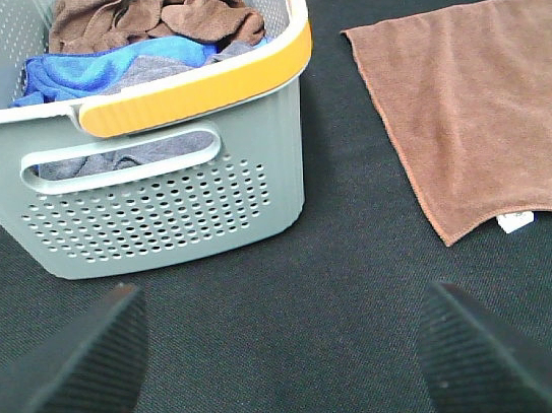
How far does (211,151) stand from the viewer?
1.040 feet

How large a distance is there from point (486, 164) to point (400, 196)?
85 millimetres

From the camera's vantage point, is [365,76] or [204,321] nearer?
[204,321]

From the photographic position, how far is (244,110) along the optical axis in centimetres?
29.9

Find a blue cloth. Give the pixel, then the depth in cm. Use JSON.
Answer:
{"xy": [111, 68], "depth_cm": 47.2}

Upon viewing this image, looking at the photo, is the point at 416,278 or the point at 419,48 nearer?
the point at 416,278

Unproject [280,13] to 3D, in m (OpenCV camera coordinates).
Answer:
(0.003, -0.153, 0.393)

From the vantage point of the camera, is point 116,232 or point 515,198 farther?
point 515,198

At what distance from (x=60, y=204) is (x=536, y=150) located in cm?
40.0

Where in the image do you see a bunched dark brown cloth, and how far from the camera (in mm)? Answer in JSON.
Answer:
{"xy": [151, 7], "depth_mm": 507}

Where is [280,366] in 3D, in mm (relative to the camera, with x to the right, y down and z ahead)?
(3, 114, 361)

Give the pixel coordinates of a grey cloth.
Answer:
(151, 154)

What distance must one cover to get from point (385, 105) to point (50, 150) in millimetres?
338

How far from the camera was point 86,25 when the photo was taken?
1.741 ft

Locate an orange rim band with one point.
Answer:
(212, 93)

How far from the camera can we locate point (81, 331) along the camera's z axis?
94mm

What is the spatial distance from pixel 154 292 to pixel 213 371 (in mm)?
86

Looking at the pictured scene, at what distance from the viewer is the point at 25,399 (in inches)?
2.88

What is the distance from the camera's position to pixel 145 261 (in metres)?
0.403

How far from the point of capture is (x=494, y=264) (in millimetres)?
391

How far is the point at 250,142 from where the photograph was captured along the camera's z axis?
32.4cm
